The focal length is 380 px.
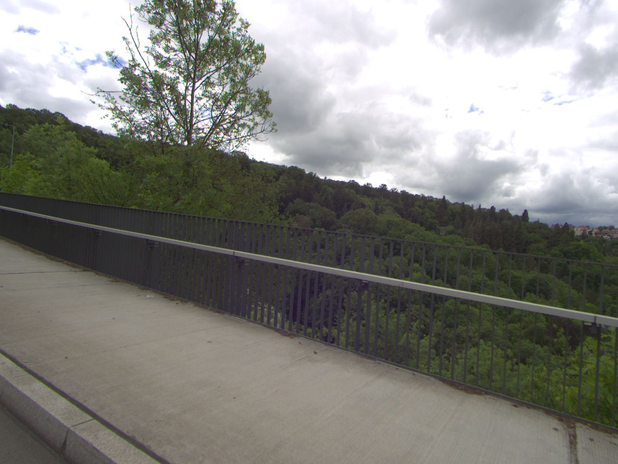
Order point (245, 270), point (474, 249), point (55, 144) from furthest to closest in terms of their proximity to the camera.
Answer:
point (55, 144) > point (245, 270) > point (474, 249)

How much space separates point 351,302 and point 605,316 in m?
2.38

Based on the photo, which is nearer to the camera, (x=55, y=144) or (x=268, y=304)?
(x=268, y=304)

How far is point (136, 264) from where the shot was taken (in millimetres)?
6954

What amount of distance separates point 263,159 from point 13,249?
683cm

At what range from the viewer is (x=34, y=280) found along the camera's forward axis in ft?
21.3

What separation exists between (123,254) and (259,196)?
5.15m

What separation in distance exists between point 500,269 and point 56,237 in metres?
9.38

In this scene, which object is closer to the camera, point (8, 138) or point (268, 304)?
point (268, 304)

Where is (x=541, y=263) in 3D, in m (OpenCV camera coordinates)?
(2.05, 0.27, 3.23)

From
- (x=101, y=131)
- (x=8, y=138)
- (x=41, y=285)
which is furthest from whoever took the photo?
(x=8, y=138)

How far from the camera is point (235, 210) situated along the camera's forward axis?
40.6ft

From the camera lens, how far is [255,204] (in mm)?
12511

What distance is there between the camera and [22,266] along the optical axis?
7.77 meters

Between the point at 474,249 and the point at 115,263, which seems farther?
the point at 115,263

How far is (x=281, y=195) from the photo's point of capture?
1270cm

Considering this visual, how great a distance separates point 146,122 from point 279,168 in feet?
13.4

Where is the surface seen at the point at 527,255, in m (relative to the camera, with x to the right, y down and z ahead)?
(1.99, 0.20, 3.35)

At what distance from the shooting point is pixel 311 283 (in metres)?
4.78

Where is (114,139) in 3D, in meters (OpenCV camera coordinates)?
(-6.17, -2.83, 12.61)

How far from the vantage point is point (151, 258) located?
21.9 feet

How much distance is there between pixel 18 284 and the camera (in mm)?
6093

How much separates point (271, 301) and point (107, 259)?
23.8 feet
